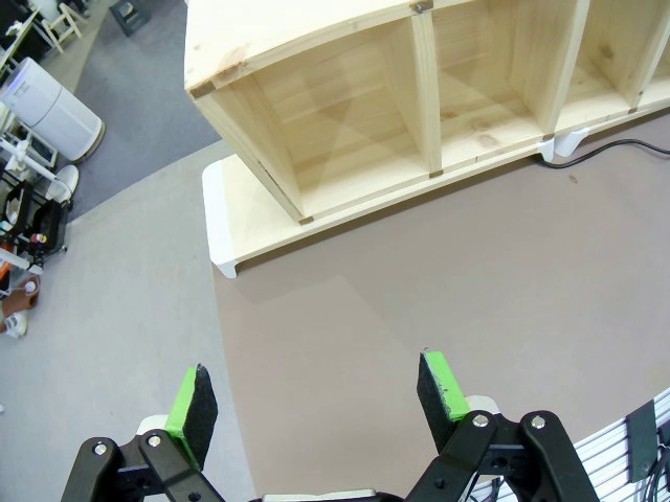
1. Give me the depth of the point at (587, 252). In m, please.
0.46
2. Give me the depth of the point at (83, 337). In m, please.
1.57
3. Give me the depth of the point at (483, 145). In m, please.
0.48
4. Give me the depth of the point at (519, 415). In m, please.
0.42
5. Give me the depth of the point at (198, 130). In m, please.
1.81
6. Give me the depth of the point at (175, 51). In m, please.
2.20
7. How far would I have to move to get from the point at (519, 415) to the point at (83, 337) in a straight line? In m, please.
1.89
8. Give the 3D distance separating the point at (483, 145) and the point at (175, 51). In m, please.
2.50
